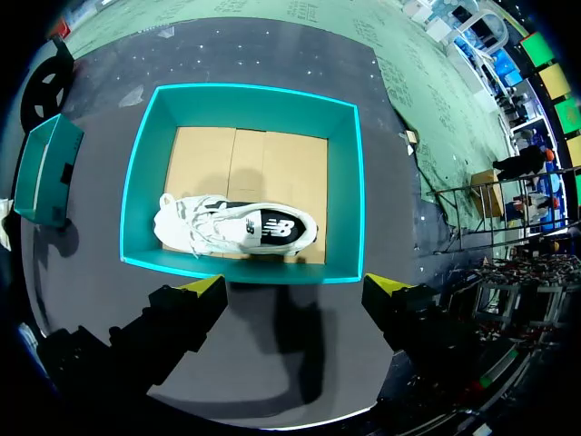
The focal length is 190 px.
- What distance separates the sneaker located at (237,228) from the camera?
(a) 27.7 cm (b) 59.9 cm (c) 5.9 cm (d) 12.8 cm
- (a)
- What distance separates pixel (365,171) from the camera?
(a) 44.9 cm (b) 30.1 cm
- (a)
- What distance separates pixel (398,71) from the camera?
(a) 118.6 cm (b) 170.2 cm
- (b)
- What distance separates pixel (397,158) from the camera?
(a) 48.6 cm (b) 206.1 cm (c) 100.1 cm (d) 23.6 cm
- (a)
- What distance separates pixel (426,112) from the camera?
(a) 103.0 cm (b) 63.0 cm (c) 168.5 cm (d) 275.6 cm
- (c)
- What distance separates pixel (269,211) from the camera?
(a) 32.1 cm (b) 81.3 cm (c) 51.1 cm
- (a)
